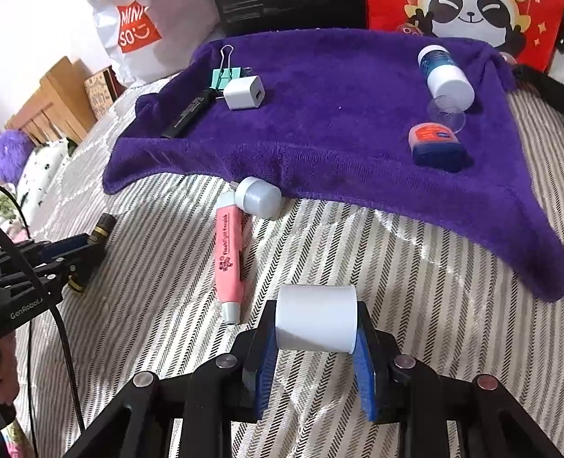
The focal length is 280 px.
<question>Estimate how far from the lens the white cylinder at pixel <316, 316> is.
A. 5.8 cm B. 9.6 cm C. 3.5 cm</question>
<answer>B</answer>
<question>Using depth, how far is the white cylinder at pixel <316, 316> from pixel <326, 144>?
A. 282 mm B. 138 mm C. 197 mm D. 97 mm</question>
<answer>B</answer>
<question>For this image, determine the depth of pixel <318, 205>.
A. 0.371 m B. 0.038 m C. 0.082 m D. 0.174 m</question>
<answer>D</answer>
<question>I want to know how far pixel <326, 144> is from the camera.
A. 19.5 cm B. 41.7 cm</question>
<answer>A</answer>
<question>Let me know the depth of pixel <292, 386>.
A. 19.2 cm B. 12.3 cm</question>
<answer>B</answer>
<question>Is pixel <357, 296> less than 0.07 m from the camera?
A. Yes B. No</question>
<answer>B</answer>
